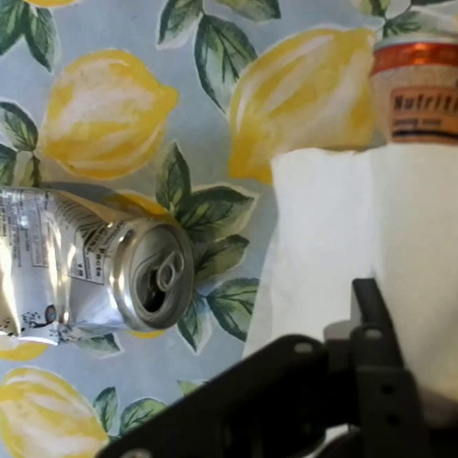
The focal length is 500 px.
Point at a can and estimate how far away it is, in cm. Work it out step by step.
Location: (47, 266)
Opposite edges: (39, 340), (60, 191)
Size in pixels = √((60 - 39)² + (340 - 191)²) = 150 px
Real size ≈ 8.5 cm
Depth = focal length · real size / size in pixels = 500 · 8.5 / 150 = 28.3 cm
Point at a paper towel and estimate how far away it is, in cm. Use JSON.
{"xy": [413, 215], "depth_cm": 14.6}
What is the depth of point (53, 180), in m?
0.295
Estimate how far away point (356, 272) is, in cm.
18.5
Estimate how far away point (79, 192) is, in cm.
29.0
